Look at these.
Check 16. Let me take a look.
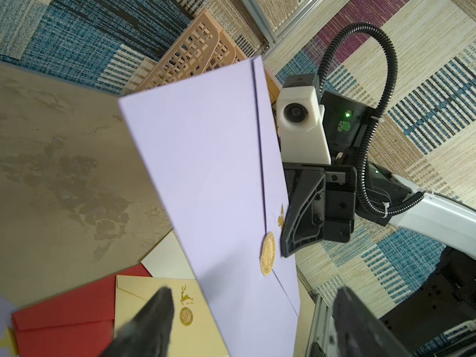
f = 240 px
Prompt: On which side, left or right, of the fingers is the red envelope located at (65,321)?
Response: left

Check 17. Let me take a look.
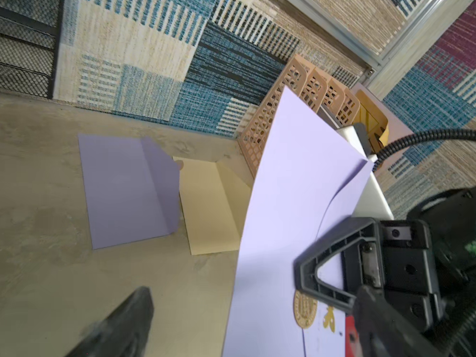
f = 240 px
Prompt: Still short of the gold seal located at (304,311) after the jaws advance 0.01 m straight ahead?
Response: yes

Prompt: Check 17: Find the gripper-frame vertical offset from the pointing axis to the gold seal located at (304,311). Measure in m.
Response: 0.044 m down

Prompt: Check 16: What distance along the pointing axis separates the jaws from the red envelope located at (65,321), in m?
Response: about 0.090 m

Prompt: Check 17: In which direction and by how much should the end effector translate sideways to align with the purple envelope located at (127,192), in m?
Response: 0.226 m to the left

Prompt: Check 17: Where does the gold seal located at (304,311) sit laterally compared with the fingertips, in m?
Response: 0.027 m to the right

